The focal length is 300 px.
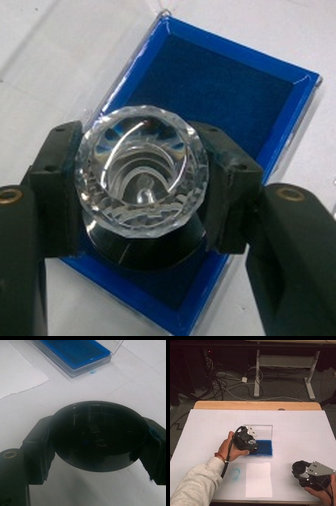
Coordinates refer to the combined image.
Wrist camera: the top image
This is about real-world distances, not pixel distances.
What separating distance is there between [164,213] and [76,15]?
153mm

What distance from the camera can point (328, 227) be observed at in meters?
0.07

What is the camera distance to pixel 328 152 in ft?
0.53

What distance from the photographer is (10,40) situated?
175 mm

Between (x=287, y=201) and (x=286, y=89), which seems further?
(x=286, y=89)

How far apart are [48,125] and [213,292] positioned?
11.9 cm

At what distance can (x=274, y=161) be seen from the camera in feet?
0.47

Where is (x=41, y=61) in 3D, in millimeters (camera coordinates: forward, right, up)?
(172, -76, 64)

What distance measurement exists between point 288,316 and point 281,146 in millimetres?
92

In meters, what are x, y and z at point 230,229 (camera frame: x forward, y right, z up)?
(0.089, 0.017, -0.017)

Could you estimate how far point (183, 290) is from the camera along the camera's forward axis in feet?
0.41

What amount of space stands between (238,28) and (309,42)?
0.125 ft

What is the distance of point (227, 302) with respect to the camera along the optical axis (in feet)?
0.46

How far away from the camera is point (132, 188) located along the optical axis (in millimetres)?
92

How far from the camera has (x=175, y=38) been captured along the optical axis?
6.27 inches

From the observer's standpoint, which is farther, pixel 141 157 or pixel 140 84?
pixel 140 84

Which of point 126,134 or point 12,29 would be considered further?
point 12,29

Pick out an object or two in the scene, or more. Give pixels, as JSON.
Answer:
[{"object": "faceted clear glass stamp", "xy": [140, 168]}]
